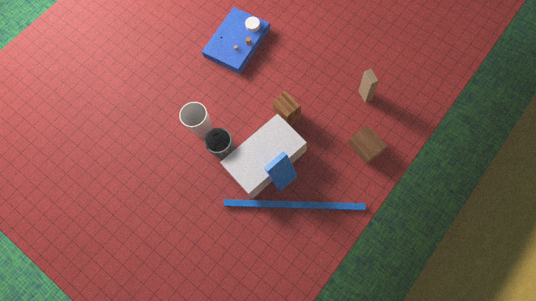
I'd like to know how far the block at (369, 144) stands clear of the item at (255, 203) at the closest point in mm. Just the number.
74

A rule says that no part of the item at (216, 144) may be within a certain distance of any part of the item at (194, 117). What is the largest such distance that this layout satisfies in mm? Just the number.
12

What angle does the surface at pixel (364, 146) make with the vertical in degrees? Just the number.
90

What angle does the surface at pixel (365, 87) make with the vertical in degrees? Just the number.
0

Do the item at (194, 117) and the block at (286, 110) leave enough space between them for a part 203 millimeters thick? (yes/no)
No

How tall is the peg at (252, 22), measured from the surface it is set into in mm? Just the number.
10

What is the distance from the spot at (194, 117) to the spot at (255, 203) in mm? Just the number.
199

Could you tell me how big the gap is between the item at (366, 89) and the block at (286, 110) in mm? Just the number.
126

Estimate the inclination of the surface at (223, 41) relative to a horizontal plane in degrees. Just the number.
1

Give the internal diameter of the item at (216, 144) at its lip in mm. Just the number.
43

